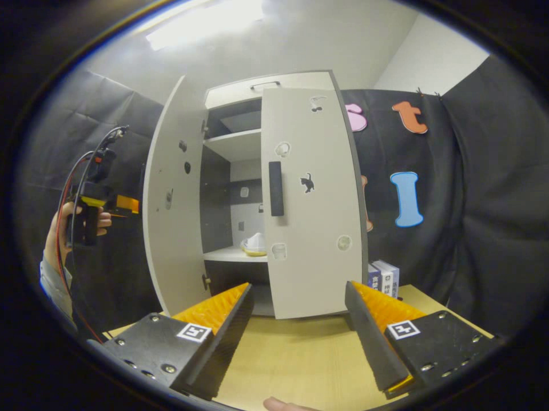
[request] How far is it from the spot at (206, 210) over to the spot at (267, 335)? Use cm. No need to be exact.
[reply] roughly 55 cm
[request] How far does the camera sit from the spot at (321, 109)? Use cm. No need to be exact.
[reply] It's roughly 45 cm from the lens.
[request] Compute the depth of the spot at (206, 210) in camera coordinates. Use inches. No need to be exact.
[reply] Its depth is about 25 in.
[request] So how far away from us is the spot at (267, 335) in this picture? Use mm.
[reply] Somewhere near 479 mm.
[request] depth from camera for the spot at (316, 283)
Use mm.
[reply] Maybe 414 mm.
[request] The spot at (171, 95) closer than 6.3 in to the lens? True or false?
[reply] False
